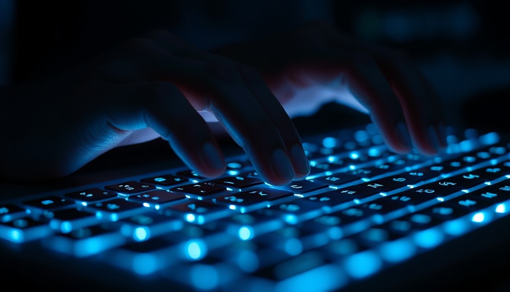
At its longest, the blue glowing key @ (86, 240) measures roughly 20 millimeters.
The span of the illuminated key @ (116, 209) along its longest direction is 16 millimeters.
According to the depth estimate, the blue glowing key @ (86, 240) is 183 millimeters from the camera.
